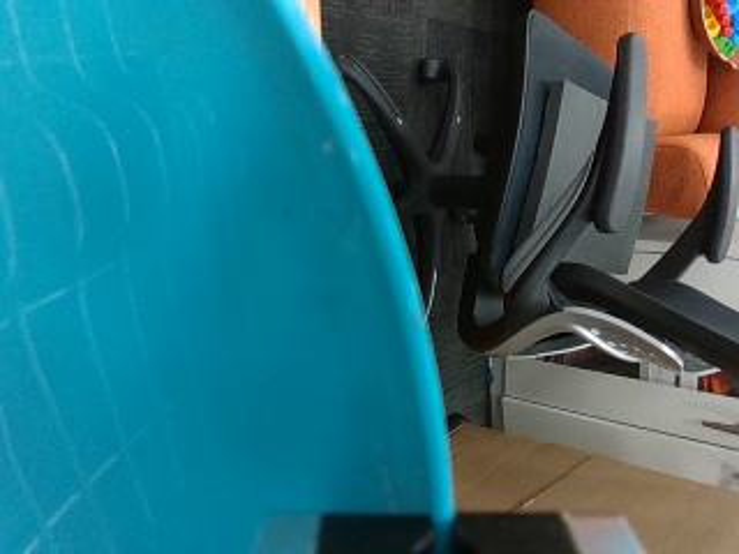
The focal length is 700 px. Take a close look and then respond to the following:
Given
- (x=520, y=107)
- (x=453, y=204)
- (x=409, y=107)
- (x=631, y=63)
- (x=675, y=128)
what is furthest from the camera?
(x=675, y=128)

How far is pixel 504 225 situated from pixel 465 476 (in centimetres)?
55.8

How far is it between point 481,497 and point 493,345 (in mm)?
331

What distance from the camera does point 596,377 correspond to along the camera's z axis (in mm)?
1792

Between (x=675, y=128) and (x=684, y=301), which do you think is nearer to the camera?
(x=684, y=301)

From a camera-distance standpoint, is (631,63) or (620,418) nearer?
(631,63)

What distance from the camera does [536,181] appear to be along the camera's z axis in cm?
115.6

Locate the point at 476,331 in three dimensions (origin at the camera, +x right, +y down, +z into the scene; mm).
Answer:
(168, 98, 1244)

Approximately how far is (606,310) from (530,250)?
0.471 ft

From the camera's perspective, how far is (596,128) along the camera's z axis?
124.7 centimetres

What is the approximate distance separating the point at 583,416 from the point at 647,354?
0.842 meters

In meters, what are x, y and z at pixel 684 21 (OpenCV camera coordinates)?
(0.708, -0.593, 1.661)

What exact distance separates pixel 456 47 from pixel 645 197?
23.20 inches

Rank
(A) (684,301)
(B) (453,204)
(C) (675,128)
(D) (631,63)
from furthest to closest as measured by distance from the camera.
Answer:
(C) (675,128)
(B) (453,204)
(A) (684,301)
(D) (631,63)

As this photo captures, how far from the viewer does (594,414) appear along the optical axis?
5.894 ft

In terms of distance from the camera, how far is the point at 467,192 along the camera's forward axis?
133.8 cm

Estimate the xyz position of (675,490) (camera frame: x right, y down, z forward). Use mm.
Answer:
(538, 393, 1302)

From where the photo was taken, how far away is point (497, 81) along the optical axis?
181.9 centimetres

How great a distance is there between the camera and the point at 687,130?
1.799 m

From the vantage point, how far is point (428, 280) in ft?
4.956

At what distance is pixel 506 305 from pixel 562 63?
1.412 feet

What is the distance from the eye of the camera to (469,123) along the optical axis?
1.748 meters

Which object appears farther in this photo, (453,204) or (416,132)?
(416,132)
